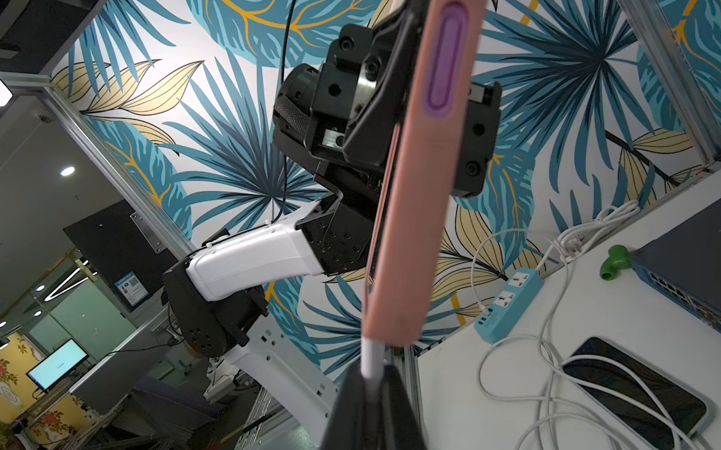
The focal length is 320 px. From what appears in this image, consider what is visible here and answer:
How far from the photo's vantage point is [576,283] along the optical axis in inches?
22.86

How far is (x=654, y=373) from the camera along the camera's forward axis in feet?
1.299

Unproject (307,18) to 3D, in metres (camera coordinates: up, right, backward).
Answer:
(0.372, -0.101, -0.594)

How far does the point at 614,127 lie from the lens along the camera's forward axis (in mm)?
614

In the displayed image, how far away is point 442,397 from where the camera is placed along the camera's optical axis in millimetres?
603

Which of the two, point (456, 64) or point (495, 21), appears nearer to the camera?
point (456, 64)

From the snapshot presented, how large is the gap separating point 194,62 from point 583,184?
83.7cm

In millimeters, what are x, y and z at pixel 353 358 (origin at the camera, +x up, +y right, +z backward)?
(-312, -17, -846)

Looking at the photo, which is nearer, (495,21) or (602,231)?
(495,21)

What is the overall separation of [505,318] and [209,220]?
0.662 m

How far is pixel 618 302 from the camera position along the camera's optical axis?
0.502 m

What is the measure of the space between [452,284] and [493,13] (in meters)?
0.530

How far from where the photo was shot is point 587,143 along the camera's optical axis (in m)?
0.627

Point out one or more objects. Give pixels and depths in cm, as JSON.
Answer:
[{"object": "plug", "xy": [371, 356], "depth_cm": 8.2}]

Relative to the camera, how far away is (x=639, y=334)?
44.8 cm

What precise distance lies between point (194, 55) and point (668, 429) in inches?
35.36

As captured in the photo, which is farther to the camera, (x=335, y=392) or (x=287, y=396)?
(x=335, y=392)

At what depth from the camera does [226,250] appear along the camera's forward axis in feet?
1.287
